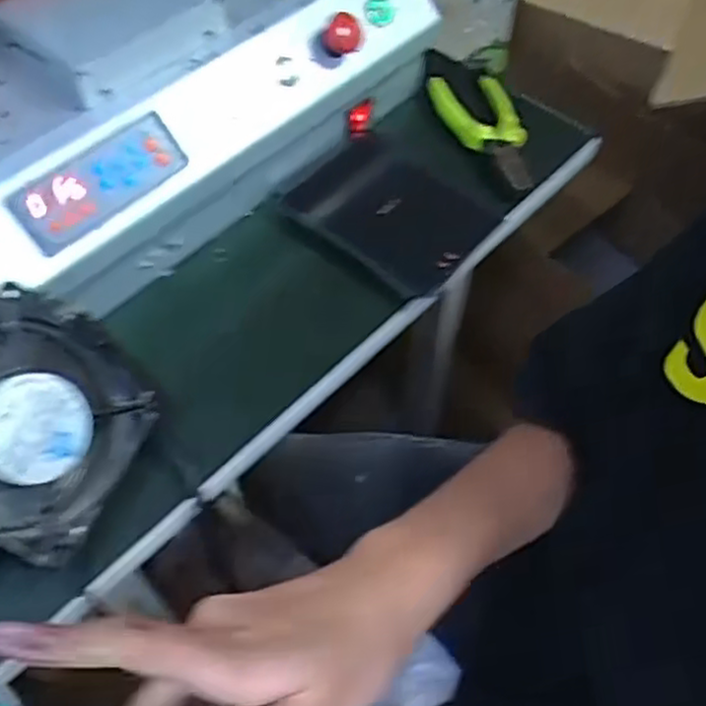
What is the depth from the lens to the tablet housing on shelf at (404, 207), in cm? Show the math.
Edge pixels: (320, 167), (459, 264)
Actual size across the view ≈ 13.1 cm
Size in the image = √((459 − 320)² + (264 − 167)²) = 169 px
Focal length ≈ 740 px
Depth = focal length × actual size ÷ size in the image = 740 × 13.1 ÷ 169 = 57.4 cm
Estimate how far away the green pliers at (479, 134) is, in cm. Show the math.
Edge pixels: (441, 77), (518, 191)
Actual size across the view ≈ 11.4 cm
Size in the image = √((518 − 441)² + (191 − 77)²) = 138 px
Depth = focal length × actual size ÷ size in the image = 740 × 11.4 ÷ 138 = 61.1 cm
